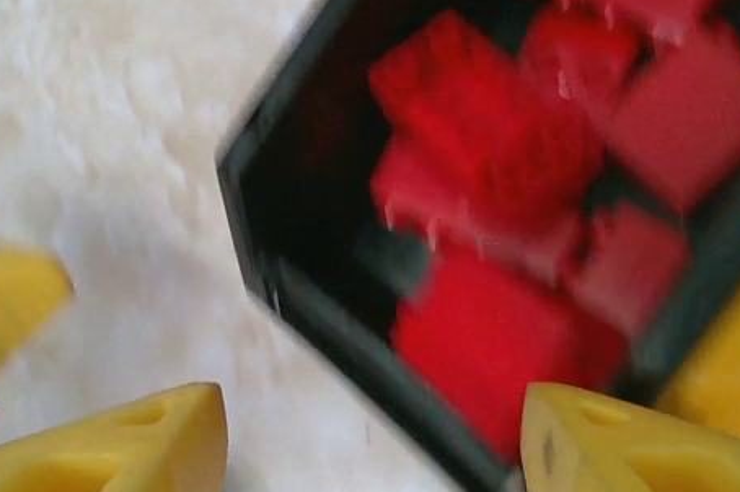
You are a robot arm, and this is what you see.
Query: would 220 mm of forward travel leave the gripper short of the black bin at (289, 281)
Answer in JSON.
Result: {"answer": false}
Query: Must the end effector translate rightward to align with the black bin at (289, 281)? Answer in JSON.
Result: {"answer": false}
